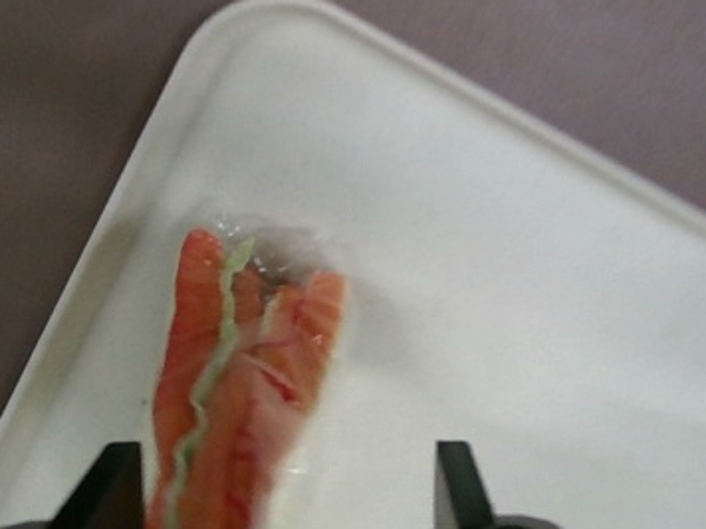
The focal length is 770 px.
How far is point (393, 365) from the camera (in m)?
0.27
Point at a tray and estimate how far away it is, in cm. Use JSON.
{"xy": [586, 335], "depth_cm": 26.8}
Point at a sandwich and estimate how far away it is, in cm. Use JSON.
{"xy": [229, 424], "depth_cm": 20.4}
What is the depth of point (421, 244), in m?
0.26
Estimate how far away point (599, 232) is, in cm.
26.2
